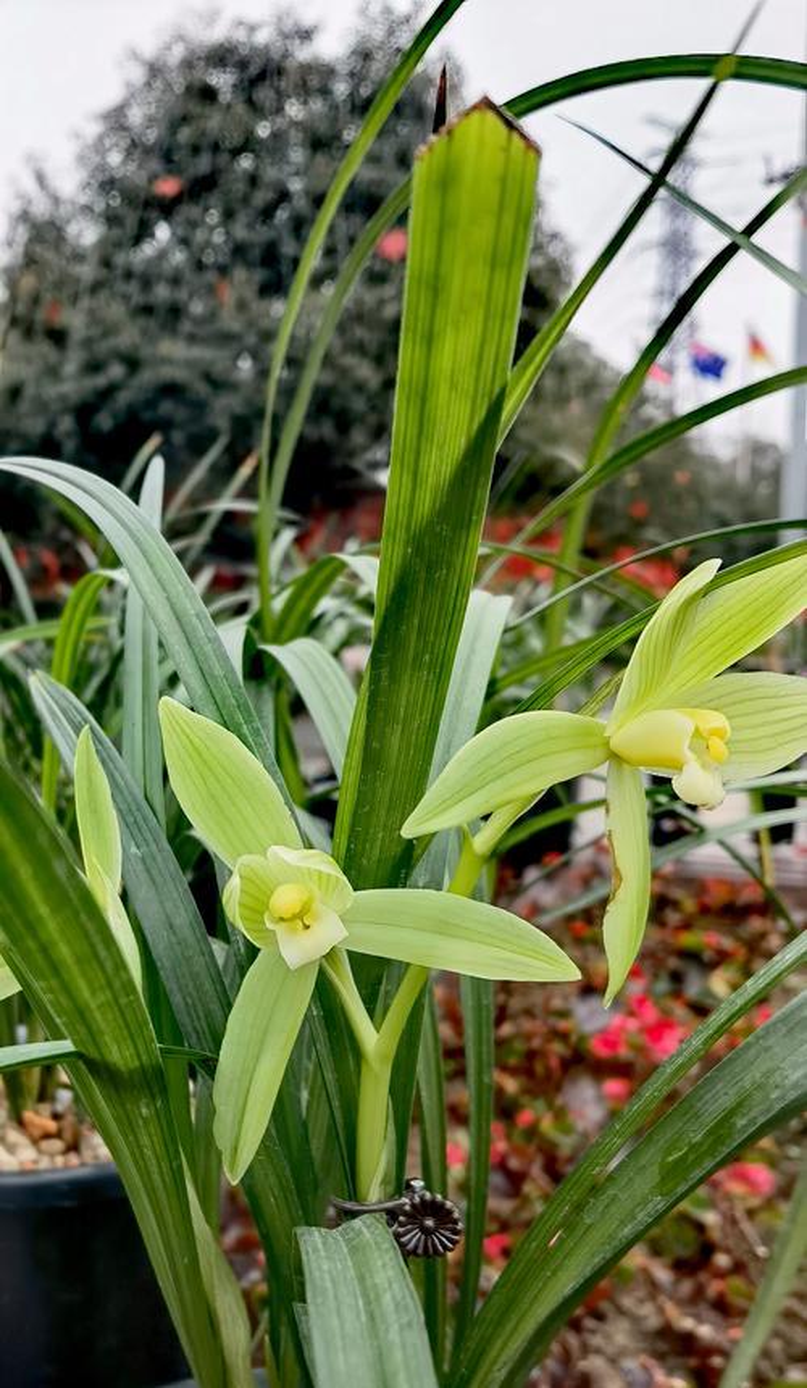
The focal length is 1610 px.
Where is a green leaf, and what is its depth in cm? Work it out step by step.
Pixel: (438, 465)
Edges: (367, 885), (489, 110)
Size in the image = √((489 − 367)² + (885 − 110)²) = 785 px
Physical size ≈ 11.4 cm
Depth = focal length × physical size / size in the image = 1610 × 11.4 / 785 = 23.4 cm
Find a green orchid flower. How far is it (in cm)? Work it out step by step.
Pixel: (312, 922)
Edges: (160, 702), (373, 1038)
Size in the image = √((373 − 160)² + (1038 − 702)²) = 398 px
Physical size ≈ 6.0 cm
Depth = focal length × physical size / size in the image = 1610 × 6.0 / 398 = 24.3 cm
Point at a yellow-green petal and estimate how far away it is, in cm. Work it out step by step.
Pixel: (625, 873)
Edges: (609, 1003), (628, 767)
Size in the image = √((628 − 609)² + (1003 − 767)²) = 237 px
Physical size ≈ 3.7 cm
Depth = focal length × physical size / size in the image = 1610 × 3.7 / 237 = 25.1 cm
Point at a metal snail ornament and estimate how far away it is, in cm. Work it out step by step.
Pixel: (413, 1219)
Edges: (333, 1198), (462, 1233)
Size in the image = √((462 − 333)² + (1233 − 1198)²) = 134 px
Physical size ≈ 2.3 cm
Depth = focal length × physical size / size in the image = 1610 × 2.3 / 134 = 27.6 cm
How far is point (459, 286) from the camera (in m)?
0.22
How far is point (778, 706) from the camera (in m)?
0.26
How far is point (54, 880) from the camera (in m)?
0.23
